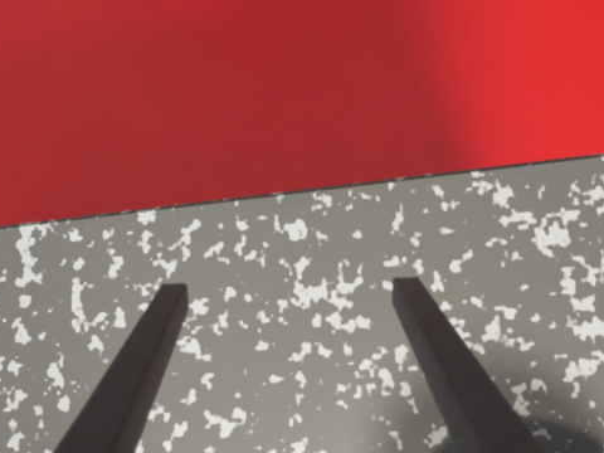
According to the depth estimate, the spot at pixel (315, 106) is 87.3 cm from the camera.
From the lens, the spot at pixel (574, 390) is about 17.3 cm away.
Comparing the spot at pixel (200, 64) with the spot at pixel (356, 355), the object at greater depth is the spot at pixel (200, 64).
